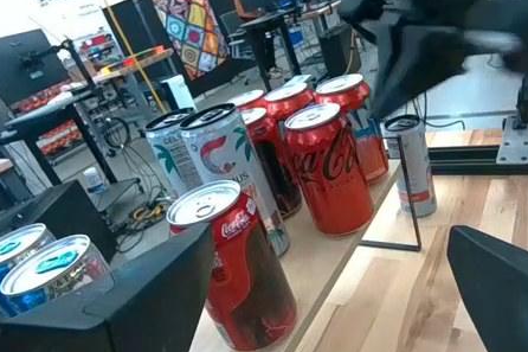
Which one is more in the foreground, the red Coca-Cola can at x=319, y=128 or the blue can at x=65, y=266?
blue can

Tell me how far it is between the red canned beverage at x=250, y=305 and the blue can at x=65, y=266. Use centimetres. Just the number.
11.9

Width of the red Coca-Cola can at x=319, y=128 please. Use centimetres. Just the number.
6.1

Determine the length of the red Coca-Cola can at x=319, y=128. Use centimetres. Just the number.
13.1

